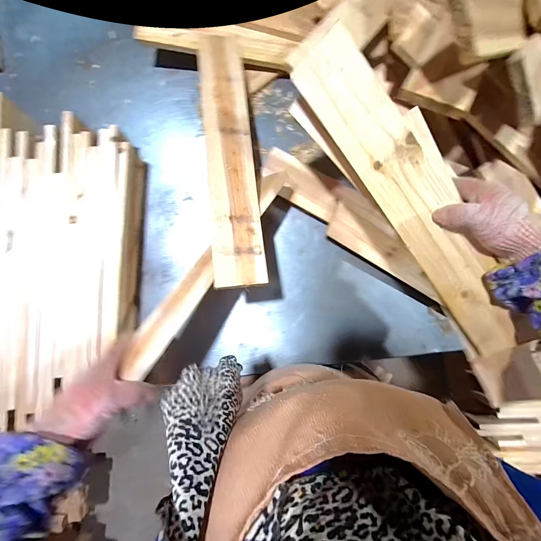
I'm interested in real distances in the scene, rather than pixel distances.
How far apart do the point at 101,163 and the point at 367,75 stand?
0.46 metres

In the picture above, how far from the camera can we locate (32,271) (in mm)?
474

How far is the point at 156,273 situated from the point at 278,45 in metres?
0.53

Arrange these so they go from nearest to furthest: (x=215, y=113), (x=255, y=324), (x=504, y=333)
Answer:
(x=504, y=333), (x=215, y=113), (x=255, y=324)

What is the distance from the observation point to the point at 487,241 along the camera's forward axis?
13.13 inches

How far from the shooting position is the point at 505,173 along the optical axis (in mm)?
522

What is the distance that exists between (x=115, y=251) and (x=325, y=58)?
447 millimetres

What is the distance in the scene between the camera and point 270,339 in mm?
580

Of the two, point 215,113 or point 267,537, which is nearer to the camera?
point 267,537

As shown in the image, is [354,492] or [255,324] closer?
[354,492]

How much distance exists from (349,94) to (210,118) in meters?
0.24

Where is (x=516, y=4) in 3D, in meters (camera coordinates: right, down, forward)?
(0.310, -0.336, 0.337)

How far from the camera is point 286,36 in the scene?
539mm

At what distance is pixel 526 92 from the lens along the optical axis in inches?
12.35

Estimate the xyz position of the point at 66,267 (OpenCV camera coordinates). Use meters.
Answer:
(-0.366, -0.006, 0.480)

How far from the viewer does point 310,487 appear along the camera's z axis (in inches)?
7.47

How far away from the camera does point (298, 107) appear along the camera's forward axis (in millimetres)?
398

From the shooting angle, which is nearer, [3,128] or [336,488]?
[336,488]

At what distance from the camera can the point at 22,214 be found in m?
0.47

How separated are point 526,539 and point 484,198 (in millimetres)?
337

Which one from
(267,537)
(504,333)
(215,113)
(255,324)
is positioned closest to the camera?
(267,537)

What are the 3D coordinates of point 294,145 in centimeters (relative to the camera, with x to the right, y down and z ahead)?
(5.2, -27.4, 58.8)

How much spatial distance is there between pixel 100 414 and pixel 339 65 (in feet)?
1.69
